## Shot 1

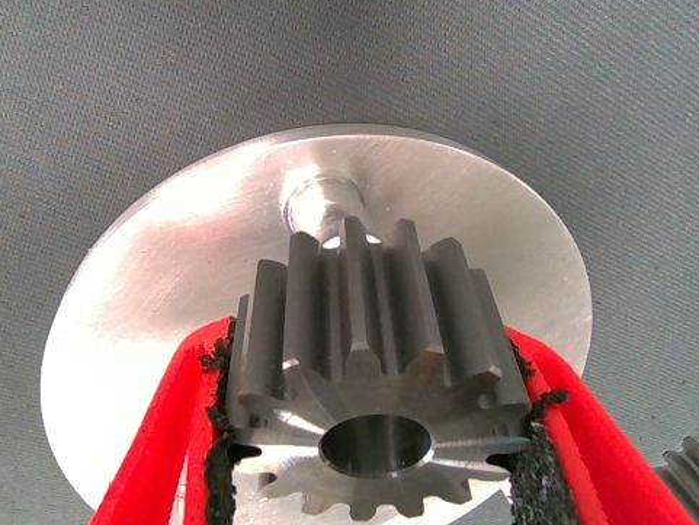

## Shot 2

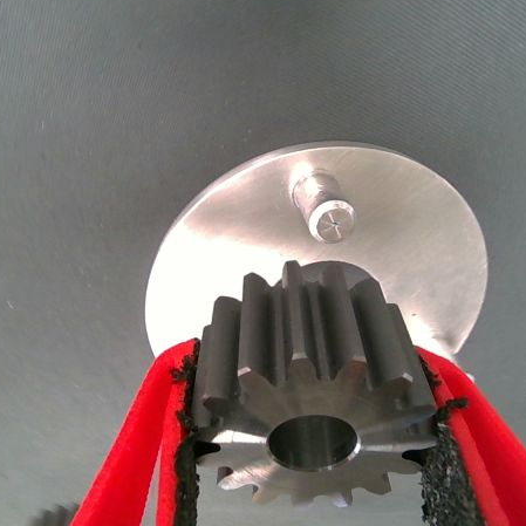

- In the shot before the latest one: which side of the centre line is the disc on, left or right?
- left
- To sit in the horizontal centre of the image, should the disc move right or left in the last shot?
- left
